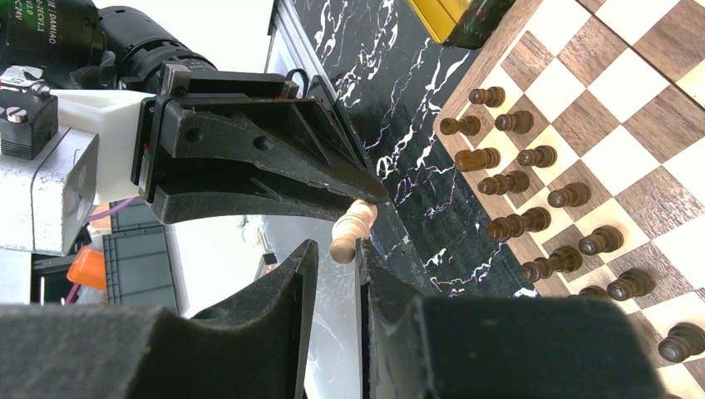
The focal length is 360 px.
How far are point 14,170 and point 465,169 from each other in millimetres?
248

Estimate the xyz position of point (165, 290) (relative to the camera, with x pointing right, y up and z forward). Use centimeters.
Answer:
(-106.7, -49.5, 203.1)

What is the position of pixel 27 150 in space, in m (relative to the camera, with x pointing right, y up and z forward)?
(-0.113, 0.018, 0.123)

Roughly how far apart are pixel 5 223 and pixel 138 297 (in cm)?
220.2

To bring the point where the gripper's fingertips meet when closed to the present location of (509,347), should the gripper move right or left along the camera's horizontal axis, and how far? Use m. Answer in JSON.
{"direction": "right", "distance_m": 0.021}

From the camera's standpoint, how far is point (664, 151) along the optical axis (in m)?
0.191

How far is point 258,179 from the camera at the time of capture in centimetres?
20.7

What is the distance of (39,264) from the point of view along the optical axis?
234.5 cm

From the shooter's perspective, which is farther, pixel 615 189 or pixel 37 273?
pixel 37 273

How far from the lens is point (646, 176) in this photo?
0.199 m

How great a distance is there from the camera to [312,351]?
0.763m

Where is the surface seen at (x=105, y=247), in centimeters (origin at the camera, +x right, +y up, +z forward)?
(-147.9, -26.3, 213.6)

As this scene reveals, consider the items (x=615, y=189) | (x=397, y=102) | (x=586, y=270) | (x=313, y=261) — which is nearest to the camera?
(x=313, y=261)

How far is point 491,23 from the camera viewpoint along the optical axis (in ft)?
0.891

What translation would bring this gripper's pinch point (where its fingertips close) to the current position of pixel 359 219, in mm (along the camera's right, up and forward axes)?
(11, 10, 36)

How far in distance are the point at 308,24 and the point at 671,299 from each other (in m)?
0.575

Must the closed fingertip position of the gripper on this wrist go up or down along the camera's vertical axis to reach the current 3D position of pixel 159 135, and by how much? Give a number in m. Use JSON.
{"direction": "up", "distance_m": 0.048}

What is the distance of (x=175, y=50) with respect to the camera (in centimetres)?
21.0

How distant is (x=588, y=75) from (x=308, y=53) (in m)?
0.476

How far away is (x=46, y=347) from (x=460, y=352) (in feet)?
0.116

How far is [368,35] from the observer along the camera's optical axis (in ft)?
1.470

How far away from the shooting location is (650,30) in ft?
0.622

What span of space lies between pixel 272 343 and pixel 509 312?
0.057 metres

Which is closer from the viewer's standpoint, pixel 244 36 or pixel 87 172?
pixel 87 172

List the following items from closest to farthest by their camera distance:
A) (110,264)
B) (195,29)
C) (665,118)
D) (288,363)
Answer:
(288,363), (665,118), (195,29), (110,264)

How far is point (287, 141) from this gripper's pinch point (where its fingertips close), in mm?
70

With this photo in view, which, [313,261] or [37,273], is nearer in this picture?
[313,261]
